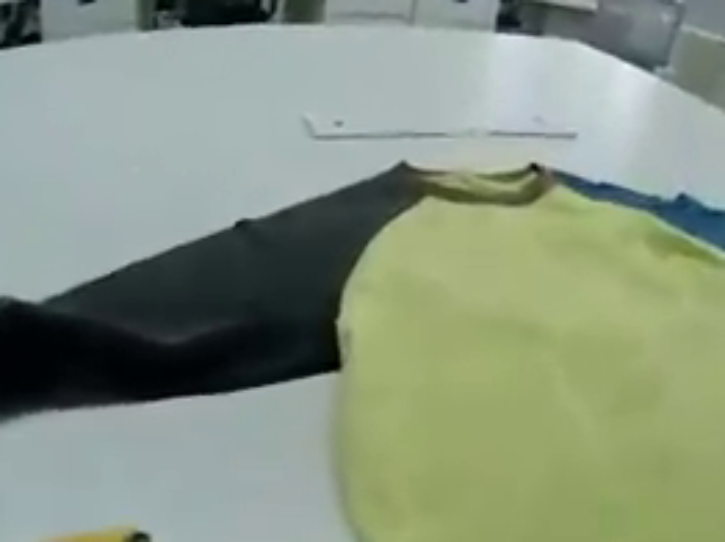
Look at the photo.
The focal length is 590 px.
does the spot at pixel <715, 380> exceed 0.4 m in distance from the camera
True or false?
false
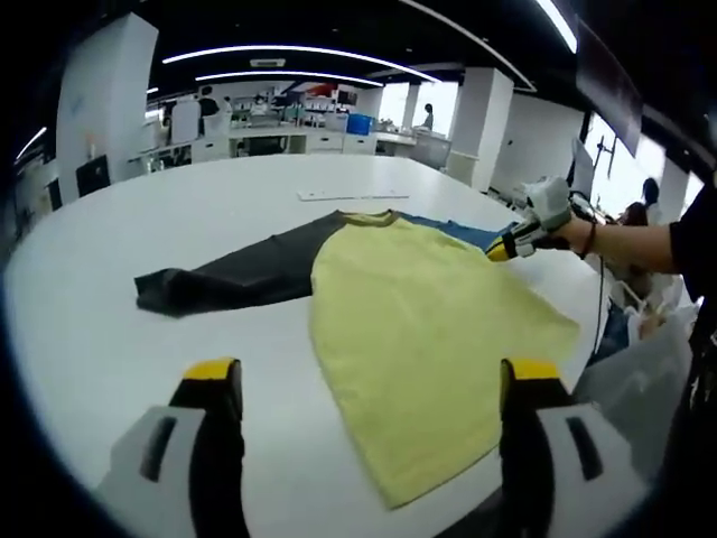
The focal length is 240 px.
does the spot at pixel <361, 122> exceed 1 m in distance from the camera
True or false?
true
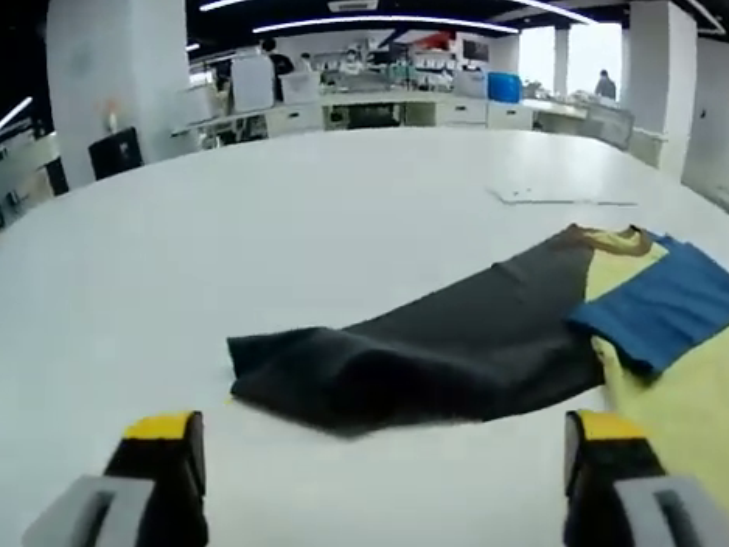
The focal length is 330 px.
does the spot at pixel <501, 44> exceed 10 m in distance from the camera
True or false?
false
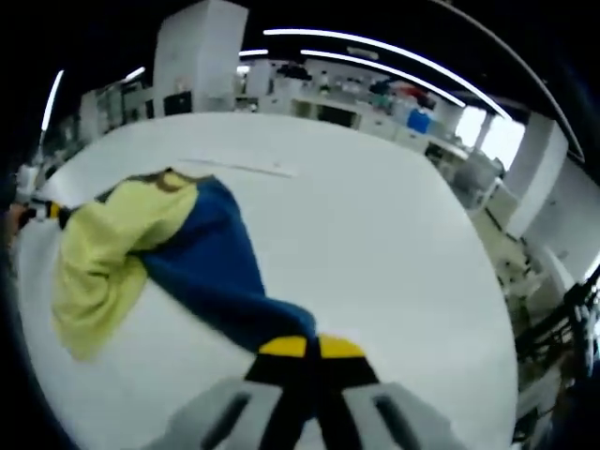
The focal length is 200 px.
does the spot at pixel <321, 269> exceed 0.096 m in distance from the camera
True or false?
true
